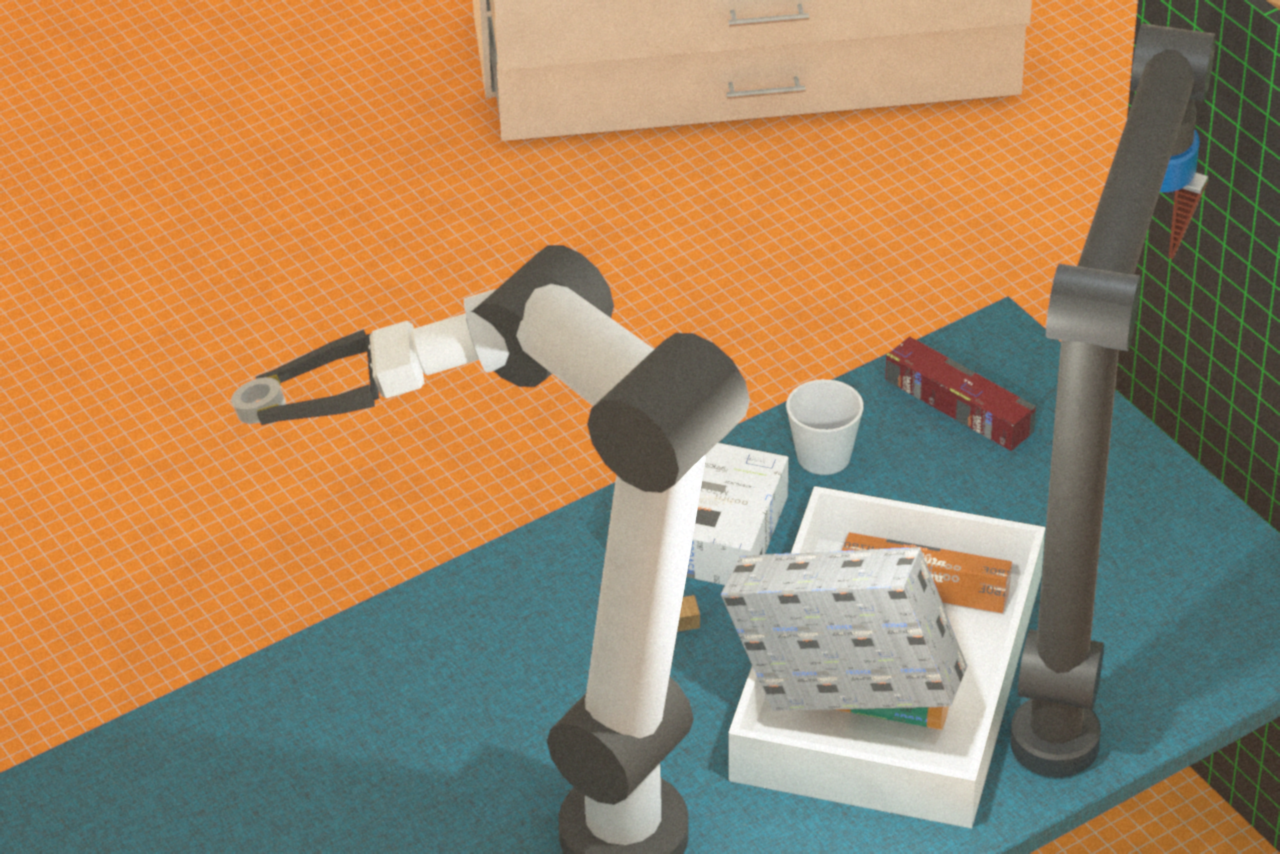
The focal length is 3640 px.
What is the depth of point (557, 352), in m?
3.509
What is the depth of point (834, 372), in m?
5.417
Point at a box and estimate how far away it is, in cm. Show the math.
Location: (845, 629)
Endpoints: (739, 636), (951, 626)
Size in the image = sqrt((951 - 739)^2 + (636 - 626)^2) = 212 px
Physical size: about 22.1 cm
Distance from the camera = focal length * physical size / size in the image = 3640 * 22.1 / 212 = 379.5 cm
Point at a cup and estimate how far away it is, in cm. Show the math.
Location: (824, 424)
Endpoints: (825, 380), (825, 474)
Size in the image = 474 - 380 = 94 px
Physical size: about 10.9 cm
Distance from the camera = focal length * physical size / size in the image = 3640 * 10.9 / 94 = 422.1 cm
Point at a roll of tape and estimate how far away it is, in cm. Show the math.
Location: (254, 393)
Endpoints: (235, 410), (281, 390)
Size in the image = sqrt((281 - 235)^2 + (410 - 390)^2) = 50 px
Physical size: about 5.1 cm
Distance from the camera = focal length * physical size / size in the image = 3640 * 5.1 / 50 = 371.3 cm
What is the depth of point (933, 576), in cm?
398.7
